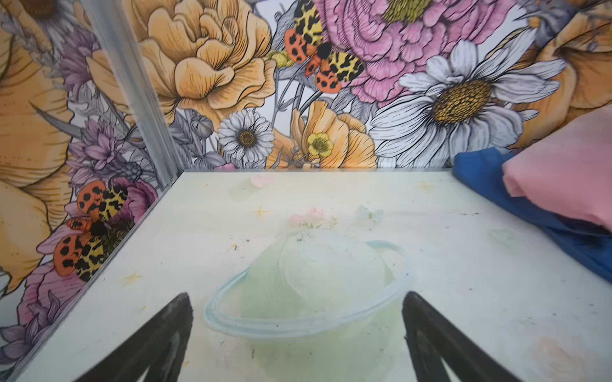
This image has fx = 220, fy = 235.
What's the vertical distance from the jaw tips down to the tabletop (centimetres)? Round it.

16

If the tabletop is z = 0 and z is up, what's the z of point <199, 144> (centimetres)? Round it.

4

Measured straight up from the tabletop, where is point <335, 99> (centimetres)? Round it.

13

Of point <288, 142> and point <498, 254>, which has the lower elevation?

point <498, 254>

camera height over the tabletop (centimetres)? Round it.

26

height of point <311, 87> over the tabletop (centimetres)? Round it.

16

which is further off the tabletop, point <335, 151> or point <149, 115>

point <149, 115>

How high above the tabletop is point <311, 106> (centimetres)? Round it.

12

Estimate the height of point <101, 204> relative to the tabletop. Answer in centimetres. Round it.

3

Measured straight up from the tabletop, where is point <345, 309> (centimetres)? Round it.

0

